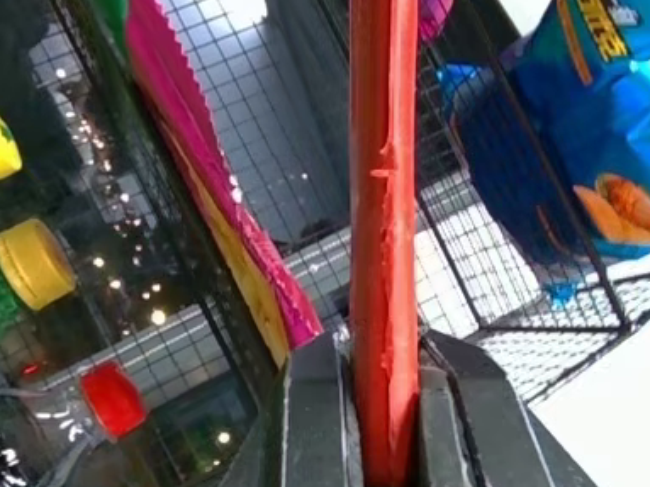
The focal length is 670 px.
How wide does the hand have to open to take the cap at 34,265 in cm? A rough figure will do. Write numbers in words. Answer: two centimetres
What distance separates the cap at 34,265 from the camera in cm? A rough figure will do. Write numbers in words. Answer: twenty-four centimetres
